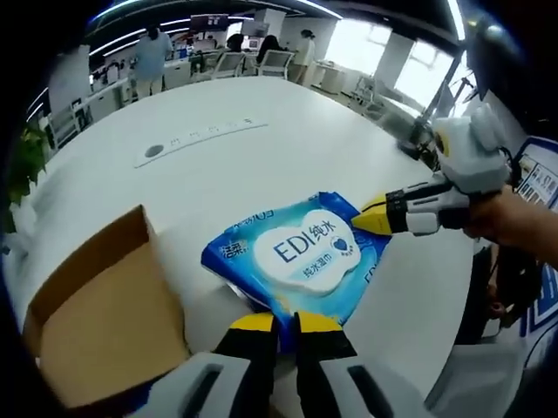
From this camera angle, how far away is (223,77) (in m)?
1.621

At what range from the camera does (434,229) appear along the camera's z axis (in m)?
0.125

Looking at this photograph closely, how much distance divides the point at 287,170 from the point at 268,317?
0.233 meters

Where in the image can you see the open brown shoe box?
(100, 326)

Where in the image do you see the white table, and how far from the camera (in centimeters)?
(261,166), 27.5 centimeters

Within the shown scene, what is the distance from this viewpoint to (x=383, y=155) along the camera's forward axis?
40.4 centimetres

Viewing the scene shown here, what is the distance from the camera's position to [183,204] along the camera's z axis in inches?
8.25

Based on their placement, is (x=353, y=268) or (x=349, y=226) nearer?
(x=353, y=268)

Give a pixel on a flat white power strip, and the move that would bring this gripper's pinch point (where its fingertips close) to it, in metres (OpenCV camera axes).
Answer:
[196,139], offset (-0.173, -0.217, 0.169)

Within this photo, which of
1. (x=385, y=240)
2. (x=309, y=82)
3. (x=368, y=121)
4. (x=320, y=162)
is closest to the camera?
(x=385, y=240)

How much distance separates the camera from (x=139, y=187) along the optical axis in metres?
0.209

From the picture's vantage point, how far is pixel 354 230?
19.0 centimetres

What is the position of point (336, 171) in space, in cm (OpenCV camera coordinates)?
(8.5, -9.6, 30.6)

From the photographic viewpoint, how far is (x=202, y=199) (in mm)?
219

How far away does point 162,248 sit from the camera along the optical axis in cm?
17.1

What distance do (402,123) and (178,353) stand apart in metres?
2.286

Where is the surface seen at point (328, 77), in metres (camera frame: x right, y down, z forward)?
(0.913, -3.358, 3.068)

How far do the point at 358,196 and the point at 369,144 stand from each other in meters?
0.241

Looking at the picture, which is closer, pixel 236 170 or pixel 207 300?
pixel 207 300

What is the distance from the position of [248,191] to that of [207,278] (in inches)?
5.00
